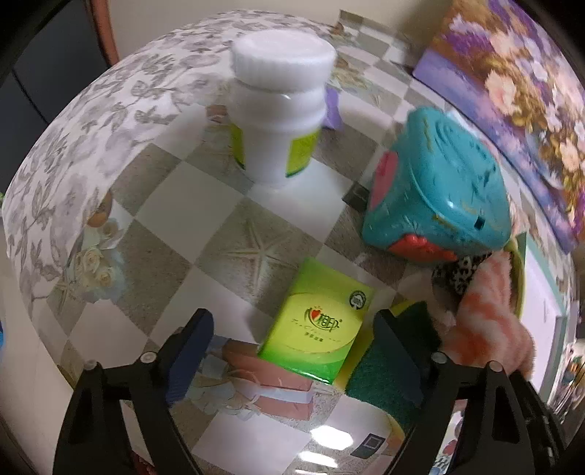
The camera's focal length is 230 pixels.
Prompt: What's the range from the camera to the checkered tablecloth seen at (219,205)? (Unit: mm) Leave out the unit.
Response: 154

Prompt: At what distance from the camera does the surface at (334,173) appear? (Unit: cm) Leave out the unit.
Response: 17.4

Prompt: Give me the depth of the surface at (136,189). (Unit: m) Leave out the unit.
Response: 0.150

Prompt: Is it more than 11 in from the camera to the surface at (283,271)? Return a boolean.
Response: False

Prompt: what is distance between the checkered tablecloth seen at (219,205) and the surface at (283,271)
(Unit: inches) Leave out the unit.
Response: 2.6

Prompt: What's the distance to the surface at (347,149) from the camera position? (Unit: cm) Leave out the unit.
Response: 18.3

